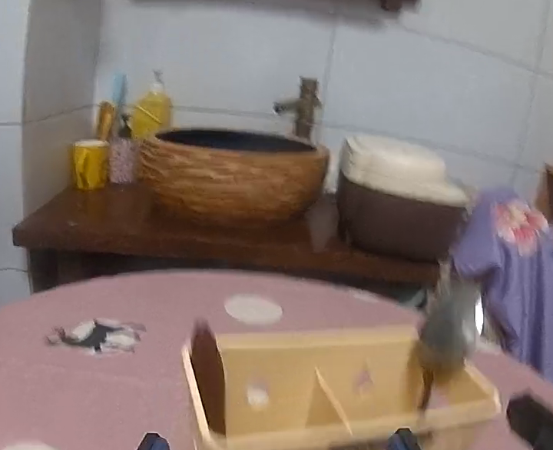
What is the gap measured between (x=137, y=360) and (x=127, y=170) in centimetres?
71.4

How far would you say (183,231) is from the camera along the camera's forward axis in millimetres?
824

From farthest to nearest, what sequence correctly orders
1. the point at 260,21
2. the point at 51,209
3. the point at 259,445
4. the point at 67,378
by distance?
the point at 260,21
the point at 51,209
the point at 67,378
the point at 259,445

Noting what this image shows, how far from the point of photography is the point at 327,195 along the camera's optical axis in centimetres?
118.5

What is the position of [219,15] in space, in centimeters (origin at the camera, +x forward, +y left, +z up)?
(111.4, 14.2, 53.9)

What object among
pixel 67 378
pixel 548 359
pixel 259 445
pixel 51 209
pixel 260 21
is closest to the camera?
pixel 259 445

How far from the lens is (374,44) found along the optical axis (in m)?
1.153

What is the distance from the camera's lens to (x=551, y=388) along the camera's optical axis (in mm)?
483

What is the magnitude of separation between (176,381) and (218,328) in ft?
0.375

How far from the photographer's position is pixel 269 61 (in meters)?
1.157

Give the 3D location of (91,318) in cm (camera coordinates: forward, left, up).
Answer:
(50.8, 21.5, -10.2)

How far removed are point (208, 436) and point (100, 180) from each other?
3.272 ft

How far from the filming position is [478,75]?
46.53 inches

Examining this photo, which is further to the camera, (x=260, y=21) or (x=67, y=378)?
(x=260, y=21)

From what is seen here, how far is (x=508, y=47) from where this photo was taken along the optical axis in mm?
1156

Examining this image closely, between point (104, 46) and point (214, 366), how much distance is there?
1.137 metres

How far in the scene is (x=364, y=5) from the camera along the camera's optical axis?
1.120 meters

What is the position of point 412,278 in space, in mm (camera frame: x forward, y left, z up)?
(828, -248, -93)

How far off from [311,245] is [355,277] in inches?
3.91

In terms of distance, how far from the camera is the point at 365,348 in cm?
24.3

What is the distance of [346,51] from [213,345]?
1.097 metres

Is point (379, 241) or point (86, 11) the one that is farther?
point (86, 11)

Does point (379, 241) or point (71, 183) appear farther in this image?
point (71, 183)
